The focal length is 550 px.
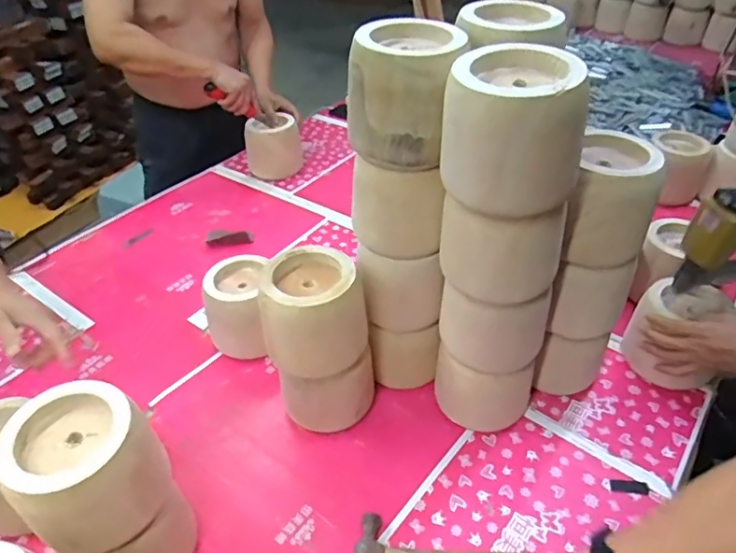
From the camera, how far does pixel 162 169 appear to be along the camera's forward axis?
4.656 ft

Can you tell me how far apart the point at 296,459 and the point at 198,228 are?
2.050 feet

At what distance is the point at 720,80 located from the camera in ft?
5.123

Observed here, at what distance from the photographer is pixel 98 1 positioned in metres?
1.083

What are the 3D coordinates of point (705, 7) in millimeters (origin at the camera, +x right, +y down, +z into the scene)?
(1160, -923, 1886)

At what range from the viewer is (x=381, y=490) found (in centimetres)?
74.5

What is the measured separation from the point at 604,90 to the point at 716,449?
100.0 centimetres

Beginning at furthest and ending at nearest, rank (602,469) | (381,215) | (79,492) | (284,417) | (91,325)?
(91,325) → (284,417) → (602,469) → (381,215) → (79,492)

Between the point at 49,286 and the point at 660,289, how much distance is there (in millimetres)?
1113

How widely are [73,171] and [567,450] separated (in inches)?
88.47

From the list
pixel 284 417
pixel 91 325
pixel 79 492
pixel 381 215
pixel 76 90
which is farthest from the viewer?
pixel 76 90

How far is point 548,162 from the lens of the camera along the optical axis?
507 millimetres

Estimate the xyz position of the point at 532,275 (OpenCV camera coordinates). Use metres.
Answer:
(0.181, -0.002, 0.604)

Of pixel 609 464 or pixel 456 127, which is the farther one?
pixel 609 464

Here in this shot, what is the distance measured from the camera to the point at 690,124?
5.039 ft

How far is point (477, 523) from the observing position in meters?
0.704

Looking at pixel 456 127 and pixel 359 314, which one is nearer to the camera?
pixel 456 127

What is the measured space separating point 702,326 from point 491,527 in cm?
40.7

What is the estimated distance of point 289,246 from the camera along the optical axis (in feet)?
3.838

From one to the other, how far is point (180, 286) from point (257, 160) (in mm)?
440

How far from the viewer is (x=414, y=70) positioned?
1.780 ft

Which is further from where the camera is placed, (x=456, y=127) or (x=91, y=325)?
(x=91, y=325)

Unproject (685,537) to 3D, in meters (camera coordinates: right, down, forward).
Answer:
(0.219, 0.181, 0.380)
